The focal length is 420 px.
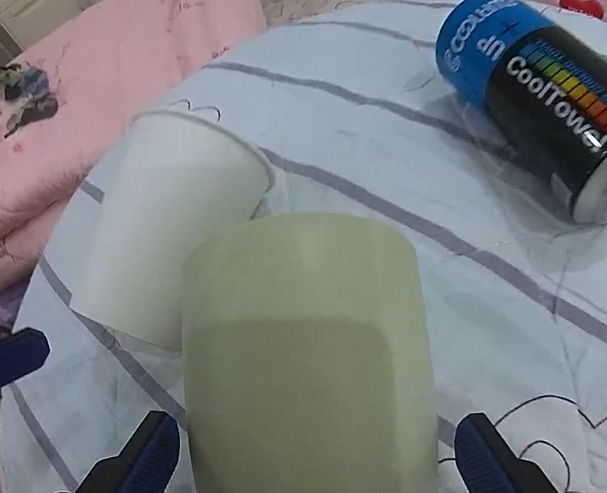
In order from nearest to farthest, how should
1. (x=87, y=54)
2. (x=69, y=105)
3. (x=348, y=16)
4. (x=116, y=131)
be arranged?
(x=348, y=16) → (x=116, y=131) → (x=69, y=105) → (x=87, y=54)

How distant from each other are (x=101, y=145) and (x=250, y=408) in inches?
25.77

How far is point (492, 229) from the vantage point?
169 mm

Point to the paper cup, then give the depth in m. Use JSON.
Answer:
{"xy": [180, 224], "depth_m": 0.154}

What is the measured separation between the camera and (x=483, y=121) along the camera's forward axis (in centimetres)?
20.1

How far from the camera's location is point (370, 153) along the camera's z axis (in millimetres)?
208

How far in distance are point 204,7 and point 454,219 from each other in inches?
39.29

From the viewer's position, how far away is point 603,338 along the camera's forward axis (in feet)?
0.43

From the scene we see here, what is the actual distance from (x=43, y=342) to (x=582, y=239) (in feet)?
0.74

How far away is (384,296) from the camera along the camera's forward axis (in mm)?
103

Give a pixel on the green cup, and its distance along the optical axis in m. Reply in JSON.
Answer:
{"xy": [309, 408], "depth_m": 0.090}

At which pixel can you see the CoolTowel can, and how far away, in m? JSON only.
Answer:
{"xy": [562, 101], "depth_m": 0.131}

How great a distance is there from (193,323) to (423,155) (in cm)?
14.1

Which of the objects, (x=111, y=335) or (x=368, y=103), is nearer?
(x=111, y=335)

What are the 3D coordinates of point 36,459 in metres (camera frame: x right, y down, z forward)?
(-0.145, 0.107, 0.170)

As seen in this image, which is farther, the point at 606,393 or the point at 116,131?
the point at 116,131

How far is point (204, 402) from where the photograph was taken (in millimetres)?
102

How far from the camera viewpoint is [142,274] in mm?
148

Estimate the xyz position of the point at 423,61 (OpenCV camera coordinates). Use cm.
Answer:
(7.2, -11.7, 23.6)

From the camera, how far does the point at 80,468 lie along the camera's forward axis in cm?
16.2
